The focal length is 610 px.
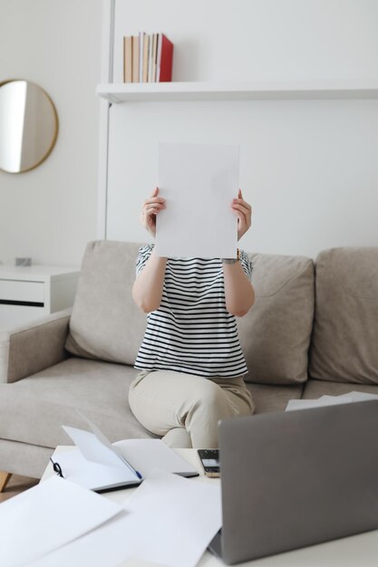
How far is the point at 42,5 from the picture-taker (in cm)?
309

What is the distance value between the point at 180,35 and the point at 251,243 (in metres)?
0.94

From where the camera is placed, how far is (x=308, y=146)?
8.14 ft

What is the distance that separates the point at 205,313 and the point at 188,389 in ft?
0.94

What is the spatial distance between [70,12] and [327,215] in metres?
1.68

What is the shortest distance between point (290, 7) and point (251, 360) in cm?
145

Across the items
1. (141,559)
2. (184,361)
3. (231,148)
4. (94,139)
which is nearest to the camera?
(141,559)

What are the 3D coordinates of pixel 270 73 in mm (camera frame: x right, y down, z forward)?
(337, -867, 2506)

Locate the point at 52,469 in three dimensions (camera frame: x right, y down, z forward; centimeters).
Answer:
(-24, 33, 108)

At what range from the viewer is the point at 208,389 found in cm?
162

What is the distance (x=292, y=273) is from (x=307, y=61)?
93 cm

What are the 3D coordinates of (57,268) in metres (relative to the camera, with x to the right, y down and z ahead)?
(-0.65, -0.07, 3.01)

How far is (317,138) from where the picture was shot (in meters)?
2.47

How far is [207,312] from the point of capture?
1854mm

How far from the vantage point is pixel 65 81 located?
10.1 feet

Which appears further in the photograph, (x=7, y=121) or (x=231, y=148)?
(x=7, y=121)

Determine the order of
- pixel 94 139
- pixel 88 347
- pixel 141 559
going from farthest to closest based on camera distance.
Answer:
pixel 94 139
pixel 88 347
pixel 141 559

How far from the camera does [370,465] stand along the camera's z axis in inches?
33.1

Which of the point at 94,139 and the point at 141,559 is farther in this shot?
the point at 94,139

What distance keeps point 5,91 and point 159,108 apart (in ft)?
3.35

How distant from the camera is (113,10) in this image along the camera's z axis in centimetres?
269

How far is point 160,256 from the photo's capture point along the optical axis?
1621 mm

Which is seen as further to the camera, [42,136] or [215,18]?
[42,136]
